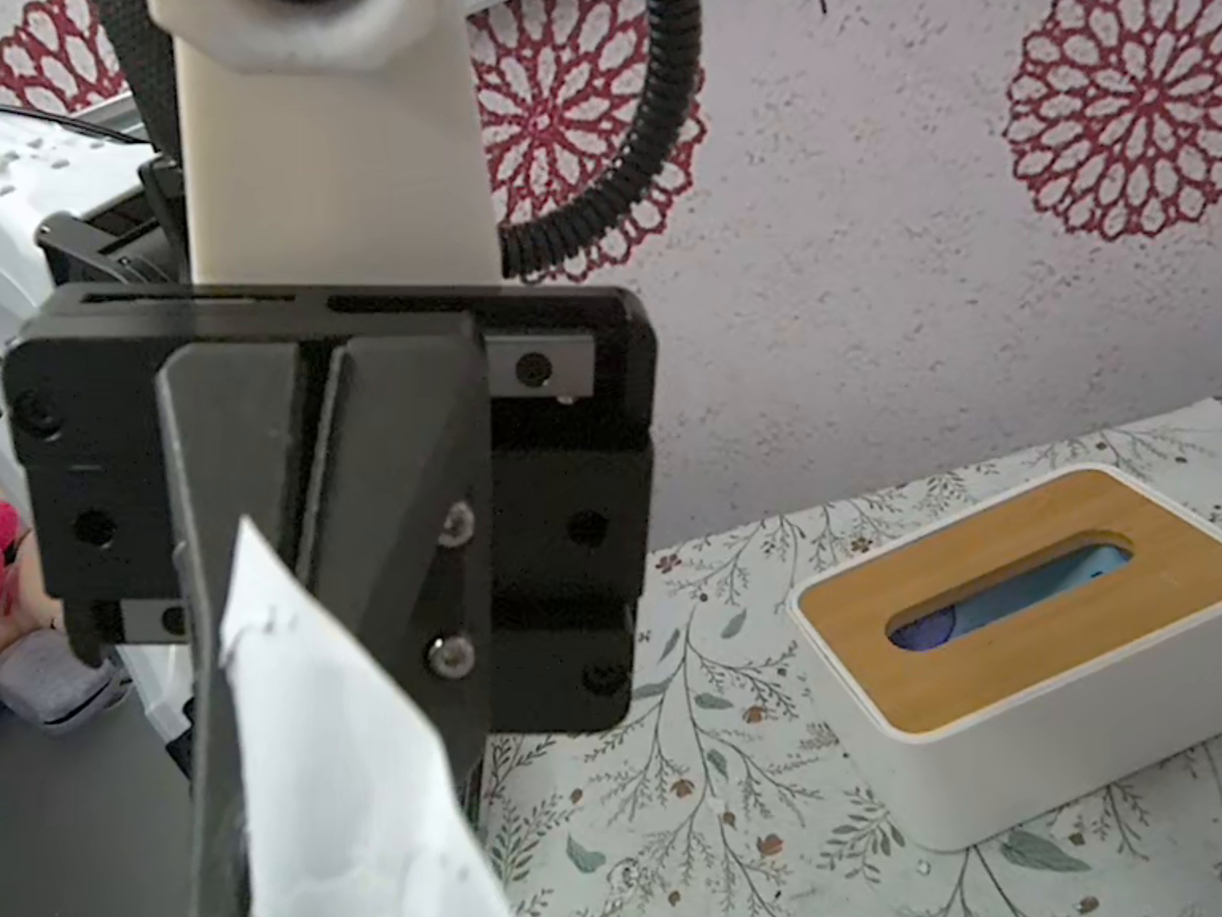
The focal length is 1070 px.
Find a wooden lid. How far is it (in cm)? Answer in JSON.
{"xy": [1031, 637], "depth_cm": 46.5}
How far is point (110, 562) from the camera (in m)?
0.171
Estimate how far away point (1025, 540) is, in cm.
52.0
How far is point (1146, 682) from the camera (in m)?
0.444
